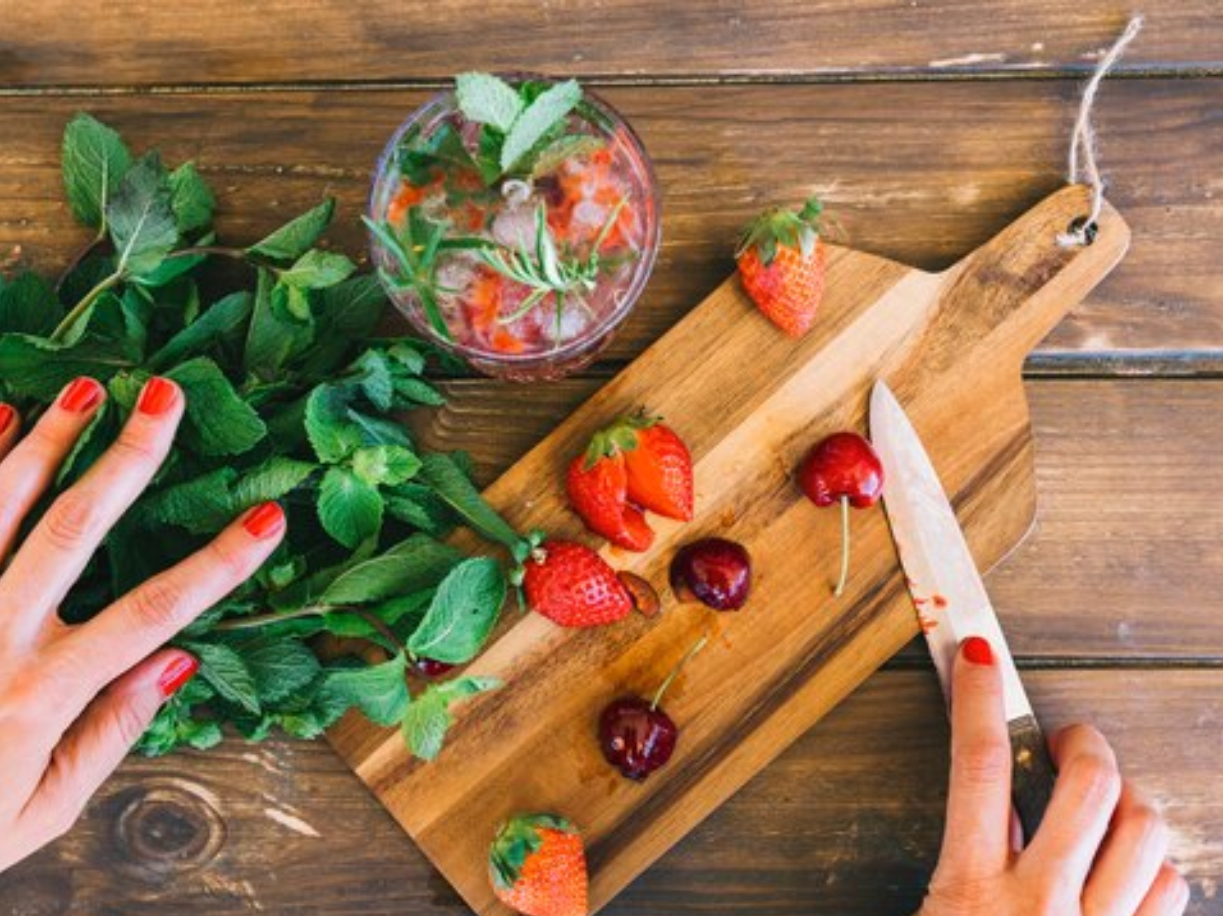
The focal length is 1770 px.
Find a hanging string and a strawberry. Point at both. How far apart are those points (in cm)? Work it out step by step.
Hanging string: at (1086, 142), depth: about 60.0 cm
Strawberry: at (784, 267), depth: about 57.5 cm
Offset across the image: about 11.5 cm
Depth offset = 60.0 - 57.5 = 2.5 cm
Total distance = sqrt(offset across the image^2 + depth offset^2) = sqrt(11.5^2 + 2.5^2) = 11.8 cm
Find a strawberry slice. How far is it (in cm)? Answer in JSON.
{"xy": [607, 502], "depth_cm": 56.9}
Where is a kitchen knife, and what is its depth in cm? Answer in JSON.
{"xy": [953, 592], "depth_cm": 59.1}
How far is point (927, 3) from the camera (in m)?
0.604
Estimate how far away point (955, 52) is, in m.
0.604
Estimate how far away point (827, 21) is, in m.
0.604
